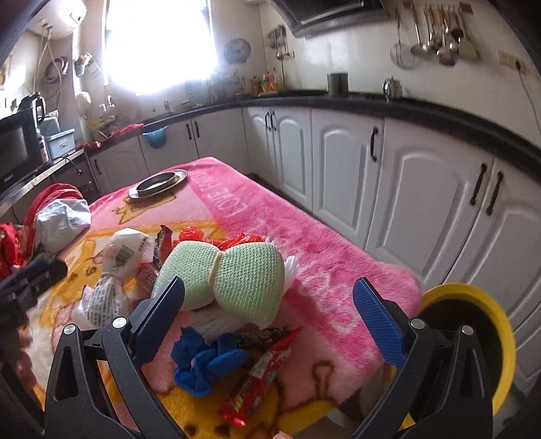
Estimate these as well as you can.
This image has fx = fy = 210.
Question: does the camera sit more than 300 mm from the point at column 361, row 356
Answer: nope

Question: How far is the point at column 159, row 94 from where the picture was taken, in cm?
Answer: ~149.5 cm

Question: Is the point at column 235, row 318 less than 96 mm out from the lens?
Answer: nope

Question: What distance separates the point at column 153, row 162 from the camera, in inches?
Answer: ~52.0 in

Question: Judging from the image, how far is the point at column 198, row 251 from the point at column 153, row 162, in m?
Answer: ~1.451 m

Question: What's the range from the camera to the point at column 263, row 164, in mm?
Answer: ~1536 mm

